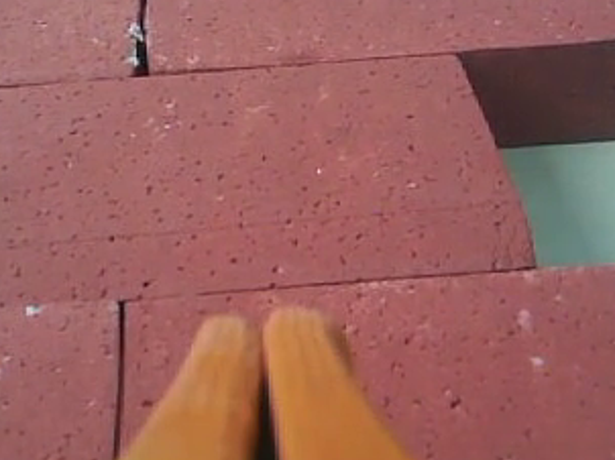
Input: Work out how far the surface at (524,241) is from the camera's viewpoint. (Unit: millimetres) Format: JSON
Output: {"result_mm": 309}
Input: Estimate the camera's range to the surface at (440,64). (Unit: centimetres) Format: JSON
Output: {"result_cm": 38.3}
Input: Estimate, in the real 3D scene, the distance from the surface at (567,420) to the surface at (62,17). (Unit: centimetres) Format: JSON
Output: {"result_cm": 26.7}
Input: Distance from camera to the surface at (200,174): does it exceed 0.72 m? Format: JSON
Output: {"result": false}
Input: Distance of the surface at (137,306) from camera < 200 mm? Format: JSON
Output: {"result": false}
